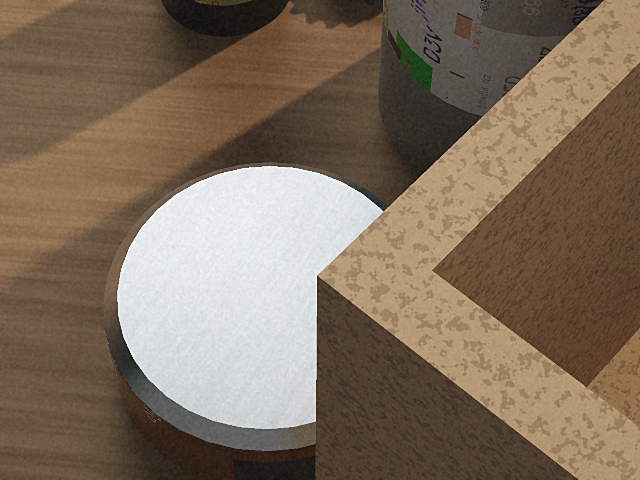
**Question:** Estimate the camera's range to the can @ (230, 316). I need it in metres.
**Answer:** 0.395

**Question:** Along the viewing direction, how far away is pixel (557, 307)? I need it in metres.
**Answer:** 0.333

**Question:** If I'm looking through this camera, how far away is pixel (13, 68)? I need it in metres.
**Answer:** 0.479

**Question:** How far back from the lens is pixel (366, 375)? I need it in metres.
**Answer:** 0.259

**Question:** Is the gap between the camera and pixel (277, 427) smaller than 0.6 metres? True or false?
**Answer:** true

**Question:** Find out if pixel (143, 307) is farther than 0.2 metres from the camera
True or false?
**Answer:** true

